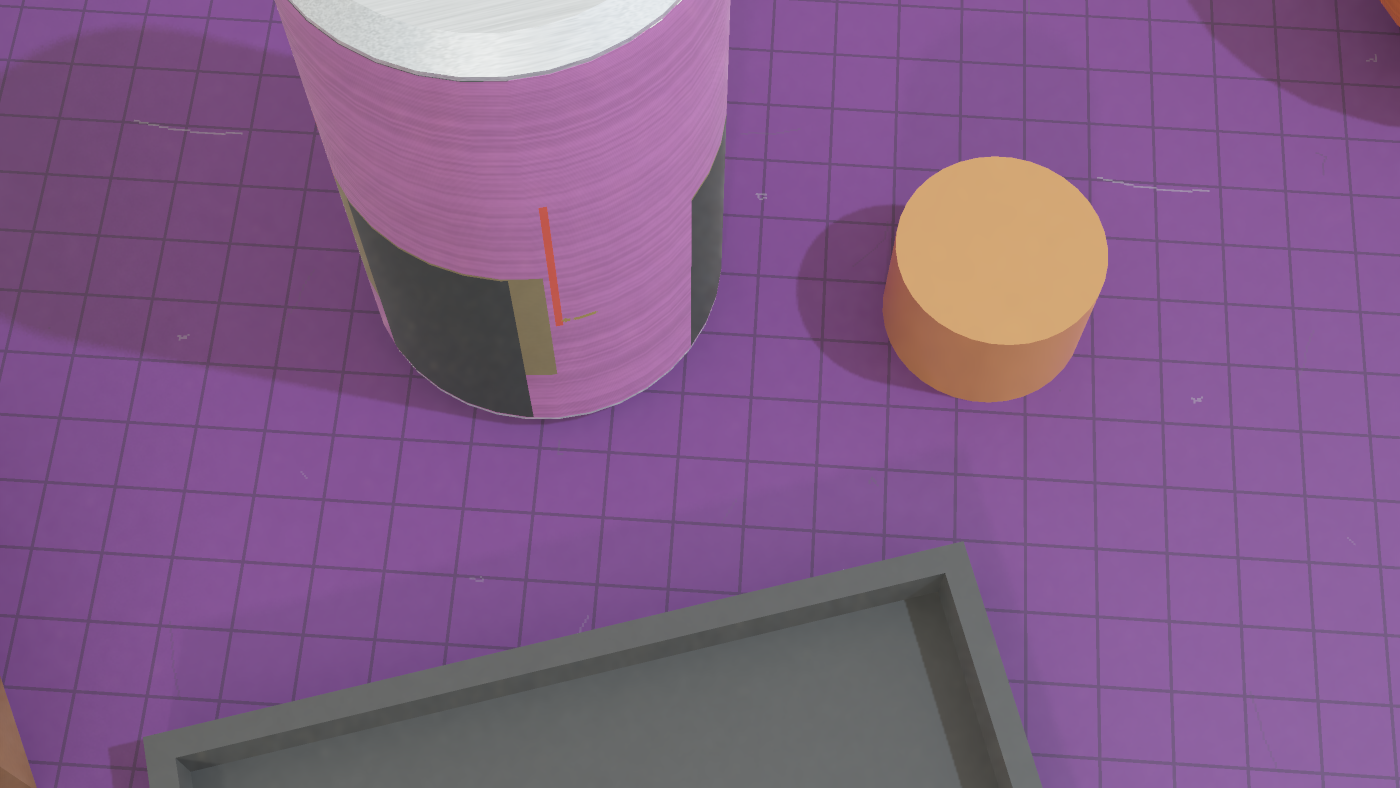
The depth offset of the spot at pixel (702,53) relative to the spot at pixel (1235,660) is -6.6 cm.
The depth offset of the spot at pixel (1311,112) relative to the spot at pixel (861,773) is 5.6 cm.
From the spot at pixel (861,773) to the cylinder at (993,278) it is 8.9 cm.
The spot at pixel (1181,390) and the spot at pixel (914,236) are 6.1 cm apart.
